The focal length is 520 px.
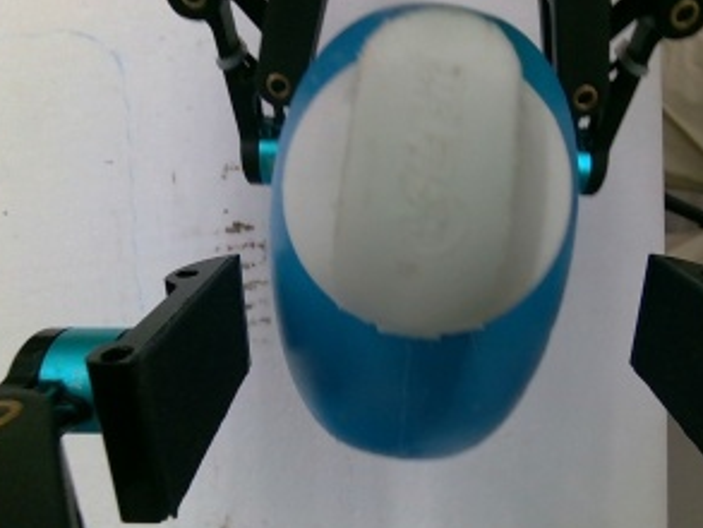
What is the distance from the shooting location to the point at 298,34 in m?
0.11

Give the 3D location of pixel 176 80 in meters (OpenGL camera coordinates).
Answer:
(-0.099, 0.105, -0.308)

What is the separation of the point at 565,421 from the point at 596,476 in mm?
37

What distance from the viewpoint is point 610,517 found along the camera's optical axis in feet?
0.93

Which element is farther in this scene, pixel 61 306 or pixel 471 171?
pixel 61 306

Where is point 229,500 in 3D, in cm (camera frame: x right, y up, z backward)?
(-7.2, -14.0, -31.2)

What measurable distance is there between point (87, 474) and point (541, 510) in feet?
0.89

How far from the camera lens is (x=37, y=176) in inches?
12.64

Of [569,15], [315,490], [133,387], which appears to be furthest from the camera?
[315,490]

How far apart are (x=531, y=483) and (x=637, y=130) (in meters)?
0.21

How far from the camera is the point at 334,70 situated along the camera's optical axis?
0.10m

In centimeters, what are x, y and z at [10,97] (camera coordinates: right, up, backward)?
(-19.7, 9.7, -32.2)

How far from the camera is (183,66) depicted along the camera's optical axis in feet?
1.01

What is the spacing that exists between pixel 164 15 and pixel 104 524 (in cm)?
30.2

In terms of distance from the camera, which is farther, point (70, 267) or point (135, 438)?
point (70, 267)

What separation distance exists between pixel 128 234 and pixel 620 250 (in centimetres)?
28.1

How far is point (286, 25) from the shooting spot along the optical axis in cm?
11.2

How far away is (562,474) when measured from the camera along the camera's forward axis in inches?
11.25

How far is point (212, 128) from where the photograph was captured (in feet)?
1.00

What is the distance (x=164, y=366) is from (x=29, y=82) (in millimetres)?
314

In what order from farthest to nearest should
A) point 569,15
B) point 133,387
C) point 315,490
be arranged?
point 315,490, point 569,15, point 133,387

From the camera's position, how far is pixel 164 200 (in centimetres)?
31.1

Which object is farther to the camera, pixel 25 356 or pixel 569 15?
pixel 569 15
